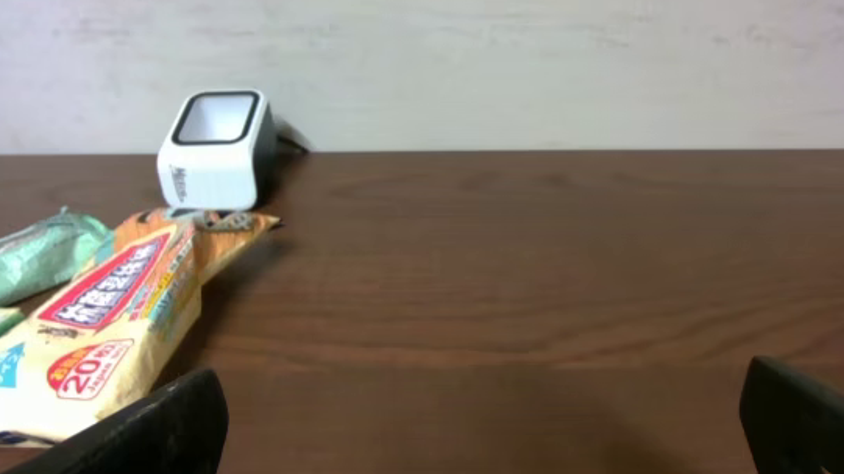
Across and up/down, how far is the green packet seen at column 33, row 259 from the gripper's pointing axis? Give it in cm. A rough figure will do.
left by 33 centimetres; down by 10 centimetres
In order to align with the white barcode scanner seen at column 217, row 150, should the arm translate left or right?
left
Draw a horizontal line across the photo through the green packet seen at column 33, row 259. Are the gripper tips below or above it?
below
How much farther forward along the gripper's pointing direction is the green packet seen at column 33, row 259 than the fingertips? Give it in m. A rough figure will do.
0.25 metres
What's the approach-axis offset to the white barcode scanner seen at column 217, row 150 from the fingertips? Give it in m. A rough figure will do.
0.37 metres
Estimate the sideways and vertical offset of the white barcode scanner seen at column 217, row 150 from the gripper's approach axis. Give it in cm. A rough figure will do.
left by 24 centimetres; down by 6 centimetres
